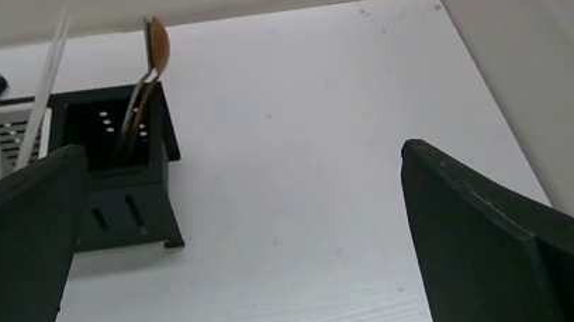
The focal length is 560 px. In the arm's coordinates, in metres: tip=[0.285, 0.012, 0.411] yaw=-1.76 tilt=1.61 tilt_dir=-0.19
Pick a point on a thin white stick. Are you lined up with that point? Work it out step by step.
Thin white stick: pixel (55, 54)
Going straight down, the gripper lands: below the image
Offset right in the image ≈ -0.182 m
Offset up in the image ≈ 0.254 m
Image right, in the arm's axes = (cos(yaw), sin(yaw)) = (cos(-1.76), sin(-1.76)) = (-0.188, -0.982)
Image up, in the arm's axes = (-sin(yaw), cos(yaw)) = (0.982, -0.188)
Move = offset right × image right + offset up × image up = -0.182 × (-0.188, -0.982) + 0.254 × (0.982, -0.188) = (0.284, 0.131) m
Goal = tip + move = (0.285, 0.012) + (0.284, 0.131) = (0.569, 0.143) m
Distance to move = √(0.284² + 0.131²) = 0.313 m
Lined up (within 0.02 m)? 0.313 ≥ 0.02, so no
